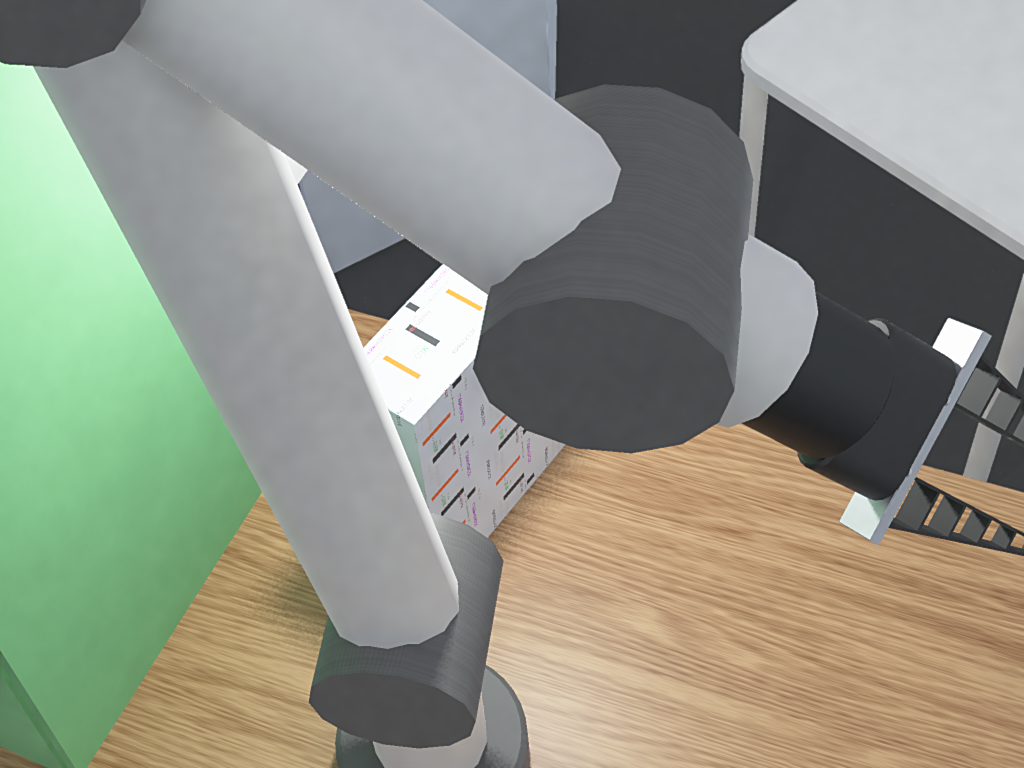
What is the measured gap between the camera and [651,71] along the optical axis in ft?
8.172

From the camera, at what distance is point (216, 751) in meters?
1.131

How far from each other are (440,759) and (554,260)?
1.725 feet

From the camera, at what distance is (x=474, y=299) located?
1.080 metres

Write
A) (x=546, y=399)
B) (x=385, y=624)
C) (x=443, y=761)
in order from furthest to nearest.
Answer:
1. (x=443, y=761)
2. (x=385, y=624)
3. (x=546, y=399)

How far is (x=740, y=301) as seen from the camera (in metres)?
0.628

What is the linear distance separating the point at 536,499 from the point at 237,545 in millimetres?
218

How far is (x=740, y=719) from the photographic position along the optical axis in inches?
44.30

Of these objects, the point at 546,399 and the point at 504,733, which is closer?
the point at 546,399

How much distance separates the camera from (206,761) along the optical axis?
112.7 cm

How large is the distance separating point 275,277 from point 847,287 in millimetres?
1639

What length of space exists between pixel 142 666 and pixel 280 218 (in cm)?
56.8

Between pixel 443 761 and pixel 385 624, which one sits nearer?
pixel 385 624

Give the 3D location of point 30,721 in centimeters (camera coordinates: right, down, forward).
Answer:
(-29.9, 21.0, 105.7)

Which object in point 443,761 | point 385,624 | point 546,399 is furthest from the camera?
point 443,761

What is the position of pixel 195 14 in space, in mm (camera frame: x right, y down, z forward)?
(-102, -120, 551)

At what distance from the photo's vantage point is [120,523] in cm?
106.3

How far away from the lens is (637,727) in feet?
3.692

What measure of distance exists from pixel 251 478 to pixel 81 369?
27.9 centimetres

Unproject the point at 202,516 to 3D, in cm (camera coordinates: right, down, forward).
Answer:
(-21.3, 9.1, 116.9)

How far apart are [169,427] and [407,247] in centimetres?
125.3

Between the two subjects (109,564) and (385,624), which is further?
(109,564)

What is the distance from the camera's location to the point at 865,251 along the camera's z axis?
227.0 cm
